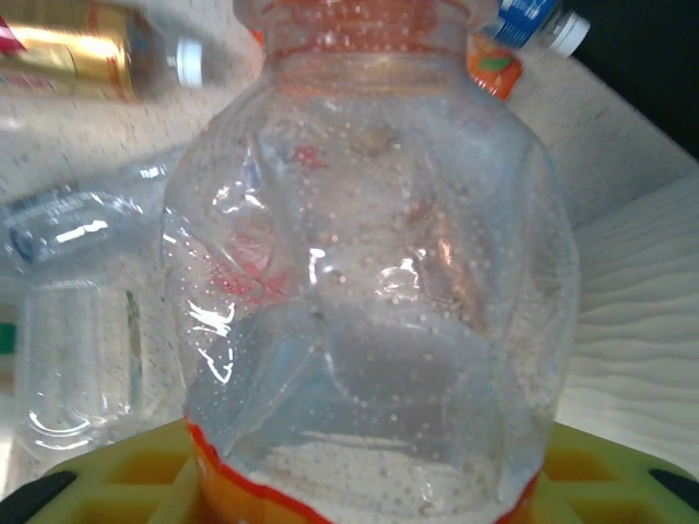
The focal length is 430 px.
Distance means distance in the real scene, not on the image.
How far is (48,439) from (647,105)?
59.8cm

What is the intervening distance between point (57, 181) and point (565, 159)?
1.411 feet

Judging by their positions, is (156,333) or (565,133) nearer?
(156,333)

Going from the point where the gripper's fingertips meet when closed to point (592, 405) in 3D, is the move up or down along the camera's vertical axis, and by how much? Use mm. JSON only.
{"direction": "down", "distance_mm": 49}

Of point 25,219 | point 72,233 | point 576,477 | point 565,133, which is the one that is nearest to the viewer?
point 576,477

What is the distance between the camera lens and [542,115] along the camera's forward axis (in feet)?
1.334

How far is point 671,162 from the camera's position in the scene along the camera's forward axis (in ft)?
1.402

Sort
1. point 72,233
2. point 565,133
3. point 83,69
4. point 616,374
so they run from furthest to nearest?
point 565,133 → point 72,233 → point 83,69 → point 616,374

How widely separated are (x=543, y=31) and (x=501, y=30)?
0.119 feet

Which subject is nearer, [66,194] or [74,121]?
[66,194]

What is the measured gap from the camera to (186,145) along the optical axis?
1.096ft

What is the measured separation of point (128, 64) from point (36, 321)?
18.6 cm

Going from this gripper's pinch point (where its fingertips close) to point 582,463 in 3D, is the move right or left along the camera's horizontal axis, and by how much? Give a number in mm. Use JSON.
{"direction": "right", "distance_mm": 37}

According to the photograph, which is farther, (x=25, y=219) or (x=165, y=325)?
(x=165, y=325)

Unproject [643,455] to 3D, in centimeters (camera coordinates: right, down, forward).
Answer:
(4.6, 3.0, 6.7)

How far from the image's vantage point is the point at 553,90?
415 mm

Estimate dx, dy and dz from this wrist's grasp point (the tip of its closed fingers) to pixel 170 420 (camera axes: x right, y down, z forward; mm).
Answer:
(-127, 73, 203)

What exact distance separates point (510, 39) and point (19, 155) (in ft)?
1.356

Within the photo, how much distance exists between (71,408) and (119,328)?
0.060 metres

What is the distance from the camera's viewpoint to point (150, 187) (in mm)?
323

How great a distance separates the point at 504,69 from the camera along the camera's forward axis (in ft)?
1.083

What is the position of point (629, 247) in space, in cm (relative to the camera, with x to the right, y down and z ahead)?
(16.7, -1.1, 25.3)

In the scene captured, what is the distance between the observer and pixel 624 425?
23.1cm

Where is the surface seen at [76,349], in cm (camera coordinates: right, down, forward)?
(-18.9, 5.8, 29.3)

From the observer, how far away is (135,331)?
0.992 ft

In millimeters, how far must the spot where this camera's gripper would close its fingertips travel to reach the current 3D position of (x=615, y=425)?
214

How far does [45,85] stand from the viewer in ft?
0.954
